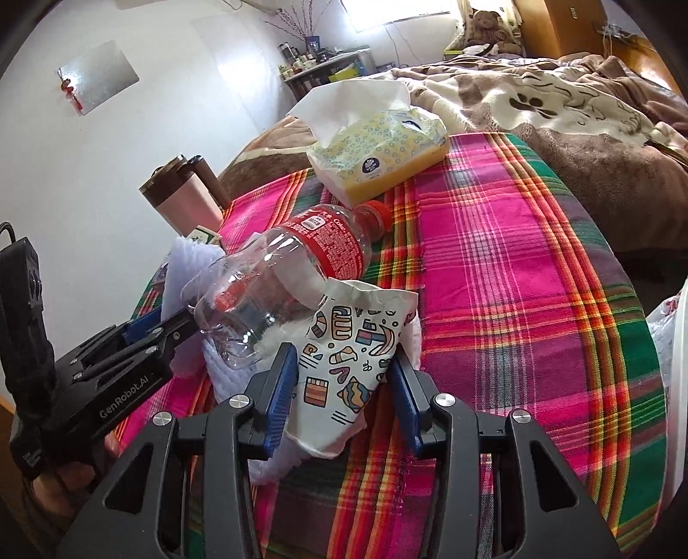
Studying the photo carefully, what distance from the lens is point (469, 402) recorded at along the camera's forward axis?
0.357ft

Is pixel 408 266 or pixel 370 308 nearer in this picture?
pixel 370 308

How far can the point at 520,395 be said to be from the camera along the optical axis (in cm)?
9.8

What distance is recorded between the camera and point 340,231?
0.150m

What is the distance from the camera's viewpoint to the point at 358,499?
9.9cm

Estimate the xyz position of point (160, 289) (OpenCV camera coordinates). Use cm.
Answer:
(-21.3, 0.4, 26.9)

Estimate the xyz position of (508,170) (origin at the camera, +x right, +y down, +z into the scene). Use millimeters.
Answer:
(162, -109, 196)

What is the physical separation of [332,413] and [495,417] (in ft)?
0.213

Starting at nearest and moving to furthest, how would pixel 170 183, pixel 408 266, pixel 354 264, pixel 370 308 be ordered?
pixel 370 308 → pixel 354 264 → pixel 408 266 → pixel 170 183

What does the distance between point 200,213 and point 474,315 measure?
368 mm

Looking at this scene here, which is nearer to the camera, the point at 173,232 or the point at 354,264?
the point at 354,264

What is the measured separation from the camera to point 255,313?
13.0 centimetres

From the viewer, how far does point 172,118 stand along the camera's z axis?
101.3 cm

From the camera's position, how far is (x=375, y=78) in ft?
3.347

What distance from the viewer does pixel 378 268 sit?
188mm

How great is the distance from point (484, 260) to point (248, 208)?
0.319 meters

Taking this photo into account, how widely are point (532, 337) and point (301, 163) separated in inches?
20.71

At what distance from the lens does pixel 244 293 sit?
0.127 m

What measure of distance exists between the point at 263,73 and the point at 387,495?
7.777 feet

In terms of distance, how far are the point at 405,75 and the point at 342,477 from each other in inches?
50.25

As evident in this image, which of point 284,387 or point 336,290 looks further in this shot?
point 336,290

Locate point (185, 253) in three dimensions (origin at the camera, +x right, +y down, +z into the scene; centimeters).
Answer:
(-9.7, -2.1, 14.9)

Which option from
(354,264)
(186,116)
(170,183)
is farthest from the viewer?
(186,116)
